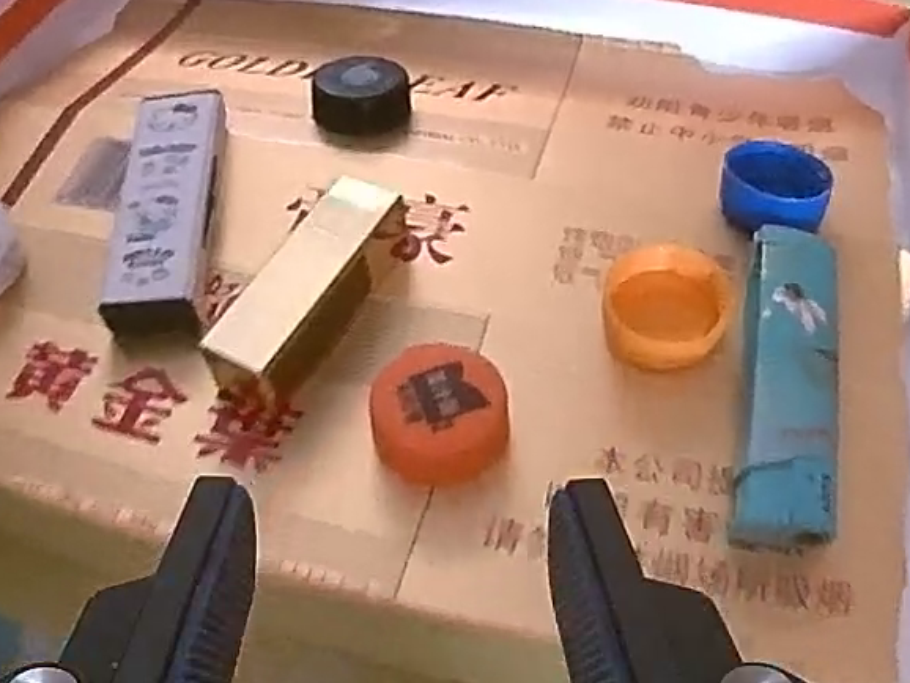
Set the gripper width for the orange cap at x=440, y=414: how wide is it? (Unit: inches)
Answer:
Close to 1.1 inches.
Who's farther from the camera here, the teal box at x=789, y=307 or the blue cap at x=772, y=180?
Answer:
I'd go with the blue cap.
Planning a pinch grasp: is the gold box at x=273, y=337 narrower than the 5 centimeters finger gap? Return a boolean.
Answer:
true
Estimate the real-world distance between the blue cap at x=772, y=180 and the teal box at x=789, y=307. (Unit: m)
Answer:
Estimated: 0.048 meters.
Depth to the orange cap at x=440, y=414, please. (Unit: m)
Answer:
Approximately 0.199 meters.
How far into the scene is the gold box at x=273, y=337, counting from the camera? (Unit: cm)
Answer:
Roughly 21.1 centimeters from the viewpoint.
